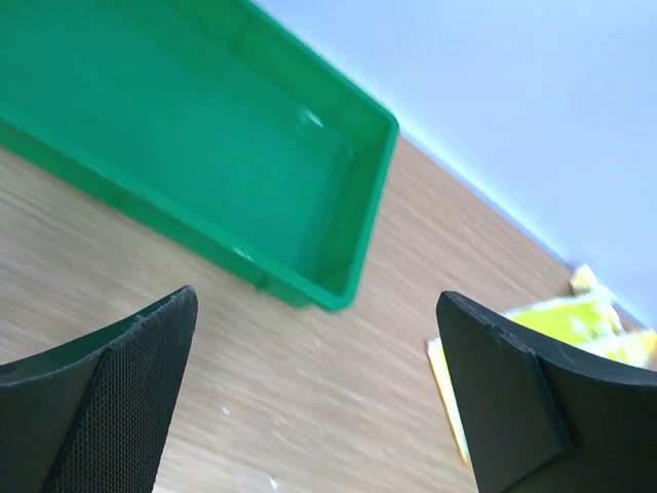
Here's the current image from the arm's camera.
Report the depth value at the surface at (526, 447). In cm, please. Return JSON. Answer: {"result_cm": 8.6}
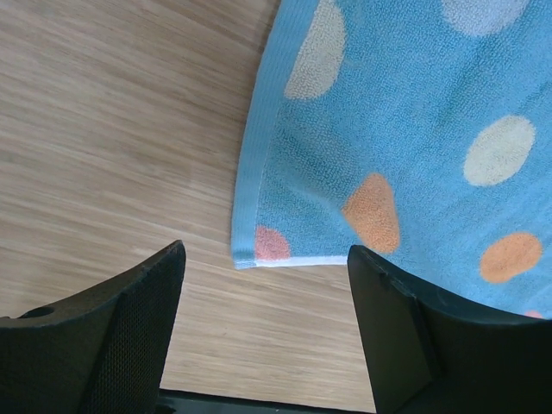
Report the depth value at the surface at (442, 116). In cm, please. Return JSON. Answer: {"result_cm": 18.1}
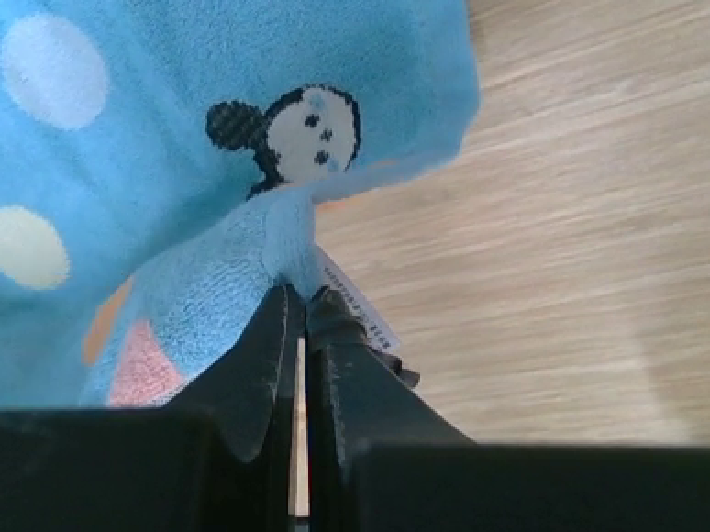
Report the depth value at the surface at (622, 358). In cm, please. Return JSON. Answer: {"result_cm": 26.8}
